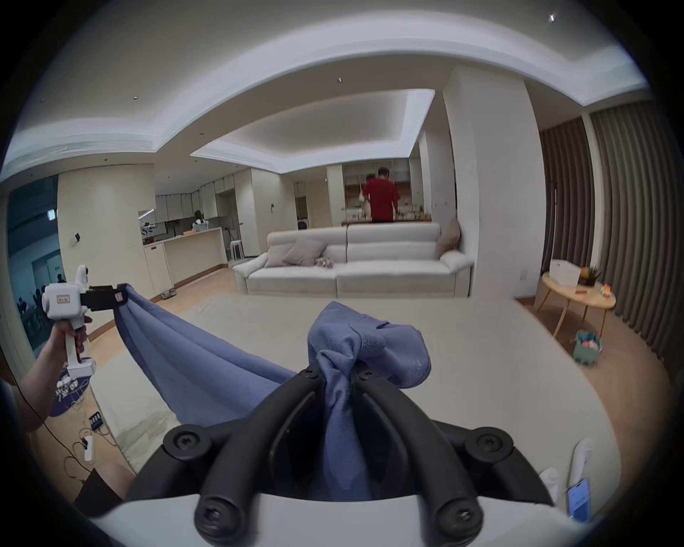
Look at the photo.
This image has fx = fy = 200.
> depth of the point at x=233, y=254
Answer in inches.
Looks like 197.9 in.
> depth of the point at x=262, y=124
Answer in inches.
Looks like 102.5 in.
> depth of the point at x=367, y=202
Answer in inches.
Looks like 130.0 in.
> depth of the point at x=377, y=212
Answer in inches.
Looks like 127.6 in.
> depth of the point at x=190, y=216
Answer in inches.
Looks like 205.2 in.
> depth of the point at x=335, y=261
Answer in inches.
Looks like 97.1 in.
